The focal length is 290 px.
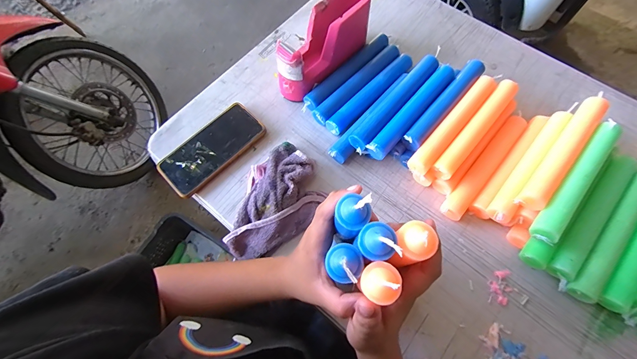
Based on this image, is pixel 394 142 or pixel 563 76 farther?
pixel 563 76

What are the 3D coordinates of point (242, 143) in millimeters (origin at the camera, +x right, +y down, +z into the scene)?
(-119, -56, 457)

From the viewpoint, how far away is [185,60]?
1.463m

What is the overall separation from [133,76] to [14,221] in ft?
2.408

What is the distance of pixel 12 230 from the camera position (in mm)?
1118

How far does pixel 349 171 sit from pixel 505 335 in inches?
11.23

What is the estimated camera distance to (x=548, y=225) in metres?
0.348

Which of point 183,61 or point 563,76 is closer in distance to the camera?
point 563,76

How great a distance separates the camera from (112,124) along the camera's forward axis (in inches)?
40.35

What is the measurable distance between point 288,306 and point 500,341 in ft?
1.039

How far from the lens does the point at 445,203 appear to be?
1.357 feet

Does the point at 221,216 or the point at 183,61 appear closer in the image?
the point at 221,216

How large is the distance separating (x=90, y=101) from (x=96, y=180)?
10.93 inches

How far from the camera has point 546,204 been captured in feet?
1.179

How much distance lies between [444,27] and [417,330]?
0.529 meters

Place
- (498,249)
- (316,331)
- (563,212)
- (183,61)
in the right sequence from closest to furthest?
(563,212), (498,249), (316,331), (183,61)

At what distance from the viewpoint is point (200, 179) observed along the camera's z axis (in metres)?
0.437

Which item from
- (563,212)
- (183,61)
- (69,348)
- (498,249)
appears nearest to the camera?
(69,348)

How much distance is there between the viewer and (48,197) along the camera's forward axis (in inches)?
36.04

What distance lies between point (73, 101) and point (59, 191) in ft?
1.484

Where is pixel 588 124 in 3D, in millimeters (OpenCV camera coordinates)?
(361, -74, 402)

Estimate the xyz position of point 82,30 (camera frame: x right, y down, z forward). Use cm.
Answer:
(-119.7, -75.3, 146.6)

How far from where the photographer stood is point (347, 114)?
1.527ft
